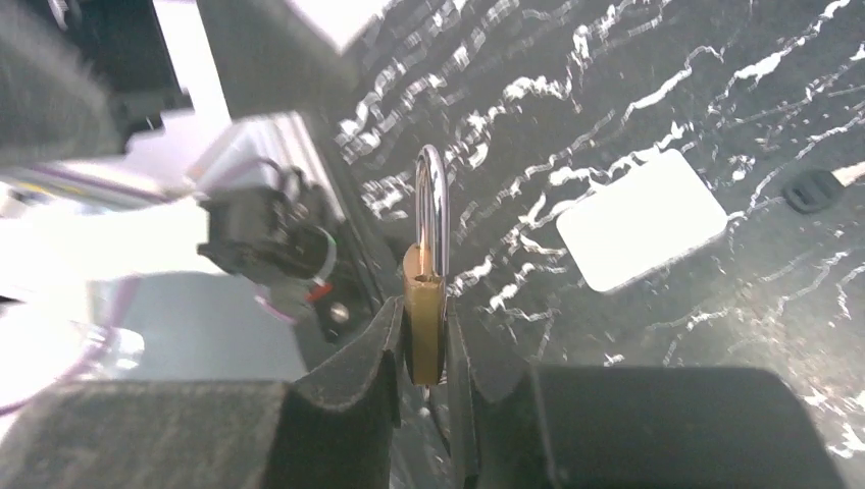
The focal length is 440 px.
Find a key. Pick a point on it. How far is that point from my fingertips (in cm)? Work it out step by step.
Where the fingertips would meet: at (409, 301), depth ≈ 14.9 cm
Key: at (812, 193), depth ≈ 29.1 cm
Forward = object depth − fingertip depth = 29.1 − 14.9 = 14.2 cm
Right of the fingertips ≈ 26.0 cm
Down from the fingertips ≈ -5.5 cm
Total distance = √(forward² + right² + down²) = √(14.2² + 26.0² + (-5.5)²) = 30.1 cm
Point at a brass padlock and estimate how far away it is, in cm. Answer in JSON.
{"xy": [424, 262], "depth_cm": 12.6}
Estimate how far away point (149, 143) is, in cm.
66.1
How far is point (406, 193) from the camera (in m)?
0.48
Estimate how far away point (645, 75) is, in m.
0.37
